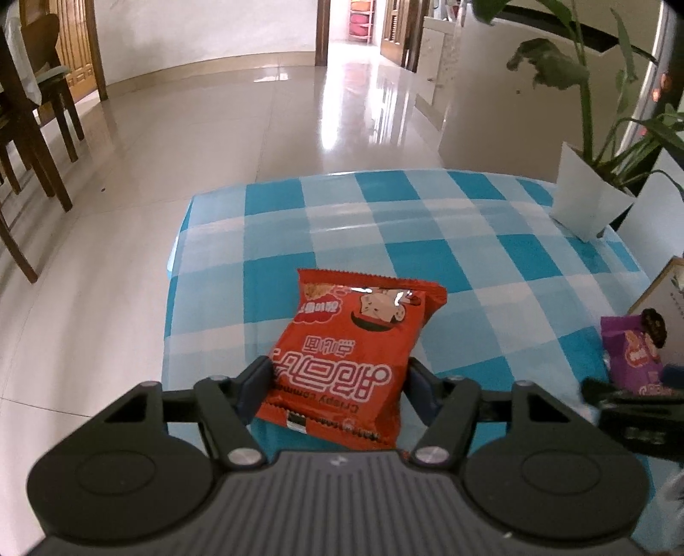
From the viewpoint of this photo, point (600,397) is 14.0 cm away.
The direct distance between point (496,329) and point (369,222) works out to 13.6 cm.
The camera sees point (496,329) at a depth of 20.5 cm.
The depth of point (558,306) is 22.1 cm.
